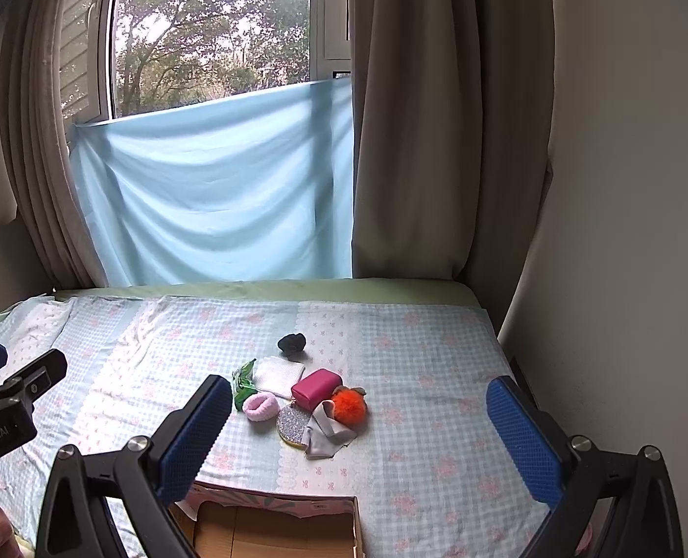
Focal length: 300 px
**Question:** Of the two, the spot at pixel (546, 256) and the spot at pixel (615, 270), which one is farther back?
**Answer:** The spot at pixel (546, 256).

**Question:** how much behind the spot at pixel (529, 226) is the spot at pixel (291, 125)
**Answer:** 4.9 inches.

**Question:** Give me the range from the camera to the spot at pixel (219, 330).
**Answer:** 31.1 inches.

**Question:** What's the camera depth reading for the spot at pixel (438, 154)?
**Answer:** 28.1 inches.

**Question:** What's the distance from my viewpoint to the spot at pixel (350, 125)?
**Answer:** 35.6 inches.

